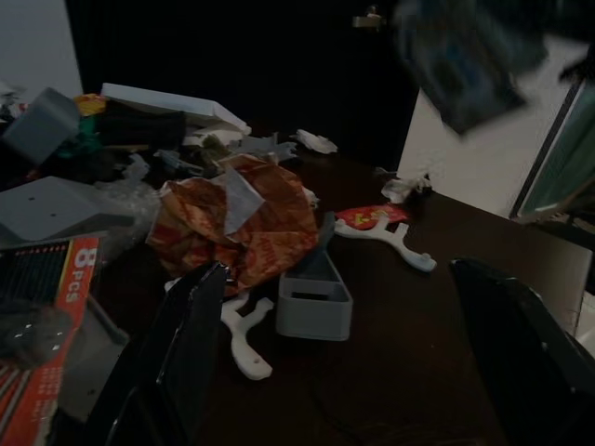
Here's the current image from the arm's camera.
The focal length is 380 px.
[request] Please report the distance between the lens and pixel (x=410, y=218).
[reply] 0.430 m or so.
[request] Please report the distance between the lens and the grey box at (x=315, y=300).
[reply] 0.249 m or so.
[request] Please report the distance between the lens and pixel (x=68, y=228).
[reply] 0.266 m or so.
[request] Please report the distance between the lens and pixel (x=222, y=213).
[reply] 0.283 m or so.
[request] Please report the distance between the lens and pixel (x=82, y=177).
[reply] 0.326 m or so.
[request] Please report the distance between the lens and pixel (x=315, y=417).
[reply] 0.212 m or so.
